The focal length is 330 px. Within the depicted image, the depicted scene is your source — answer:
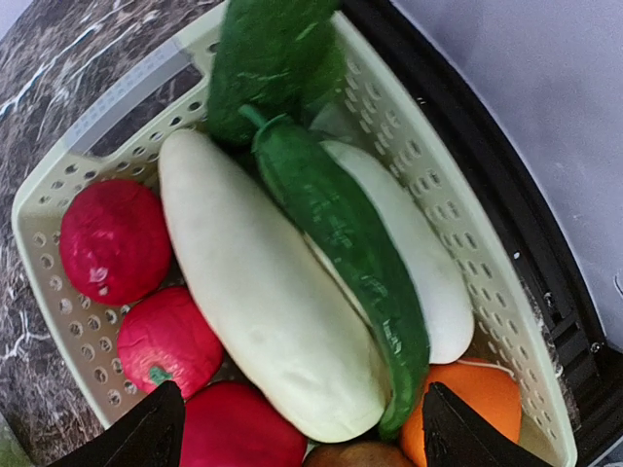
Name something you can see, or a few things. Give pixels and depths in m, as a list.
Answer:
- long green vegetable [337, 233]: 0.119 m
- white radish [263, 293]: 0.146 m

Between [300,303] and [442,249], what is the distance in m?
0.073

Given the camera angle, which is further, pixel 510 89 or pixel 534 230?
pixel 534 230

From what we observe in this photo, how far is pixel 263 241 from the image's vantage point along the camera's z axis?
0.489 feet

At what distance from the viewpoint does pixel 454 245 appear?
0.147m

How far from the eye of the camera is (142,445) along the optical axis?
0.066 meters

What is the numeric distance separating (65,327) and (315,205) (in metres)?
0.153

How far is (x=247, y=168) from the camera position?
0.575 ft

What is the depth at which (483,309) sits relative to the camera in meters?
0.154

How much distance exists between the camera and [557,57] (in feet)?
0.428

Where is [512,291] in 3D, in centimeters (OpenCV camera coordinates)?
(8.1, 2.2, 10.9)

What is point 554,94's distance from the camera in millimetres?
153

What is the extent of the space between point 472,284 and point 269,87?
0.429 feet

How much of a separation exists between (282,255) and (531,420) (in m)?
0.177

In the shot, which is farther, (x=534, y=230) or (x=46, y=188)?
(x=534, y=230)

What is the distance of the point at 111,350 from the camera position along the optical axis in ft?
0.555

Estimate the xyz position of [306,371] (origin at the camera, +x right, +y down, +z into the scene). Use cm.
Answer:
(0.2, 6.2, 14.3)

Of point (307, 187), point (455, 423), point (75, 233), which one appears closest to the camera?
point (455, 423)
